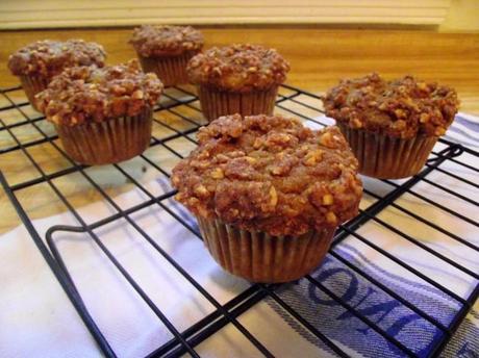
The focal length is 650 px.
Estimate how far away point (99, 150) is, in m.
0.38
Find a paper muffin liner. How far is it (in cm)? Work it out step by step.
Position in the image: (265, 251)
Opposite edges: (205, 244), (323, 257)
Size in the image = sqrt((323 - 205)^2 + (257 - 244)^2) = 119 px
Real size ≈ 5.2 cm
Depth = focal length * real size / size in the image = 650 * 5.2 / 119 = 28.4 cm
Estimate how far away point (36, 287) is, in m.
0.30
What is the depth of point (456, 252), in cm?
31.7
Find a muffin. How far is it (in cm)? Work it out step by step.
Position in the image: (268, 194)
Opposite edges: (172, 177), (357, 208)
Size in the image = sqrt((357 - 172)^2 + (208 - 177)^2) = 188 px
Real size ≈ 8.1 cm
Depth = focal length * real size / size in the image = 650 * 8.1 / 188 = 28.0 cm
